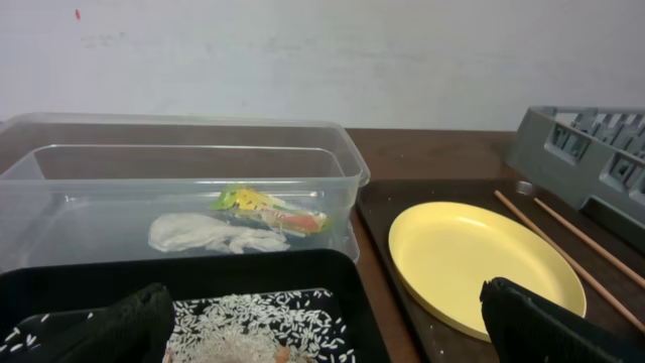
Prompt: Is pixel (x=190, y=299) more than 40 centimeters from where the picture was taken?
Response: no

